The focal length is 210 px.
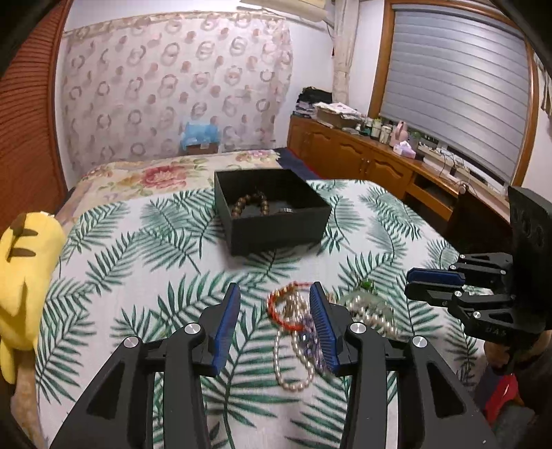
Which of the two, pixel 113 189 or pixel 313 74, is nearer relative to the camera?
pixel 113 189

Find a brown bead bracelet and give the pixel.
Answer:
(251,204)

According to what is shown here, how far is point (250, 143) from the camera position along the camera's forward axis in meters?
2.066

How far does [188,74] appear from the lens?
54.85 inches

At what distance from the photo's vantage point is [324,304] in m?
0.098

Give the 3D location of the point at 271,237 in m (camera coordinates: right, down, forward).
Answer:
(-0.005, 0.003, 0.249)

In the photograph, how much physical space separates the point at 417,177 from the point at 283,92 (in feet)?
5.210

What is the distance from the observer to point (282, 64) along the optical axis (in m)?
1.647

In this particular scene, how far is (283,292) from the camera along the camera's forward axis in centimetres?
20.9

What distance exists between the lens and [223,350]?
7.6 centimetres

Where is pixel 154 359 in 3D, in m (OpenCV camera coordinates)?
(-0.046, 0.047, 0.060)

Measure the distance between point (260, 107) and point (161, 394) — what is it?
88.98 inches

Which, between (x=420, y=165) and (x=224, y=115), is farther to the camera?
(x=224, y=115)

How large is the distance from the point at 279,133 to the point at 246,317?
233.1cm

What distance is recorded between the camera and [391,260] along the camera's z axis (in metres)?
0.280

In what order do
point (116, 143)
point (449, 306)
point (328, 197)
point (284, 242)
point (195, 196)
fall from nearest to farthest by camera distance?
1. point (449, 306)
2. point (284, 242)
3. point (195, 196)
4. point (328, 197)
5. point (116, 143)

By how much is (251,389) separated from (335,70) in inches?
96.73

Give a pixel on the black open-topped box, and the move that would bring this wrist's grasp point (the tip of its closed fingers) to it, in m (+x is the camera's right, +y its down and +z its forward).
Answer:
(276, 221), offset (0.000, -0.050, 0.104)

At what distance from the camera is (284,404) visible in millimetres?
127
